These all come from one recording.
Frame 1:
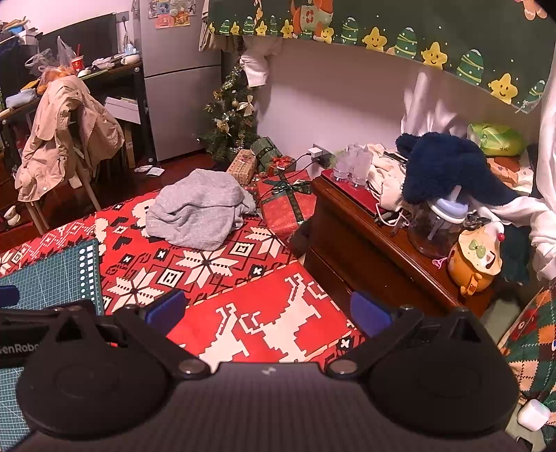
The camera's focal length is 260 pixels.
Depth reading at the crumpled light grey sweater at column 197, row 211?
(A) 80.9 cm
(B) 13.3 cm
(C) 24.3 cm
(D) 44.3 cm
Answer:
(D)
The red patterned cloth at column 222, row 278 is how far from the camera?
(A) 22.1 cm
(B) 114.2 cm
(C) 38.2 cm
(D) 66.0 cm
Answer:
(C)
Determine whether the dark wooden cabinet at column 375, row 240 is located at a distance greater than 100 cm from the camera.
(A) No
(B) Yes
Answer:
(A)
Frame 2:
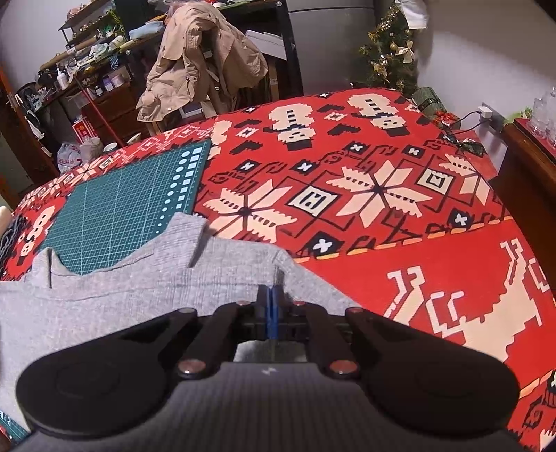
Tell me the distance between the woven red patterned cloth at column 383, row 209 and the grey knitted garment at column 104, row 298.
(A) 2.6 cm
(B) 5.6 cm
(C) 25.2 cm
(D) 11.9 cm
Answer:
(C)
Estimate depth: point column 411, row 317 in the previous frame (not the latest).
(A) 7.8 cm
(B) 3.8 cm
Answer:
(A)
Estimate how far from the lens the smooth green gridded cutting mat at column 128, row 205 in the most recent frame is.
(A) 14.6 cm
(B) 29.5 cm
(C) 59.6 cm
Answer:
(B)
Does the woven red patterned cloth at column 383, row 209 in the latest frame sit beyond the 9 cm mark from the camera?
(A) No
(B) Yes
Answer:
(B)
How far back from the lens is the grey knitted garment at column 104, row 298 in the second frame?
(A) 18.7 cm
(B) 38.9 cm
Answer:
(A)
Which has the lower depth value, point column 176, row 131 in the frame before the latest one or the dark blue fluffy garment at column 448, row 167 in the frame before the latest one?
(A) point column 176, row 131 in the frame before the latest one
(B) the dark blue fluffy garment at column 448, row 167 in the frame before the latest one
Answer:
(B)
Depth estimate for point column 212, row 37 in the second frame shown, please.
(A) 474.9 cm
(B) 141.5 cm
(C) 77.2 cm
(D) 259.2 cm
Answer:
(C)
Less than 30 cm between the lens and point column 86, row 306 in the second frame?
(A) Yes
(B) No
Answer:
(A)
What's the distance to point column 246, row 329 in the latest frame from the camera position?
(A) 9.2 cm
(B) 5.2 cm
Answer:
(A)
